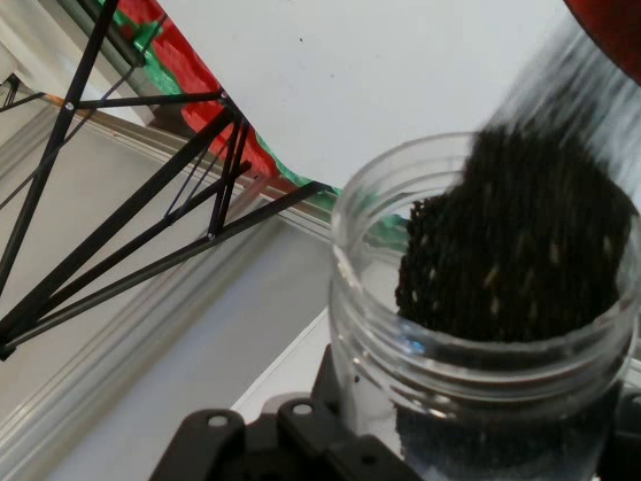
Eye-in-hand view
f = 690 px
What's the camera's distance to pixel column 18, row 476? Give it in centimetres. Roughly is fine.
Depth: 102 cm.
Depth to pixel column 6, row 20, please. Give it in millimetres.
I'd estimate 1575 mm.
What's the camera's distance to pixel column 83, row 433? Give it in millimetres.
1032 mm from the camera.
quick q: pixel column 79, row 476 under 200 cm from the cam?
Yes
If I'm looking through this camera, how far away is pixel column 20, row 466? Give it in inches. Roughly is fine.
Somewhere near 40 in.
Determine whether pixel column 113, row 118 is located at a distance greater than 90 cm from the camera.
Yes
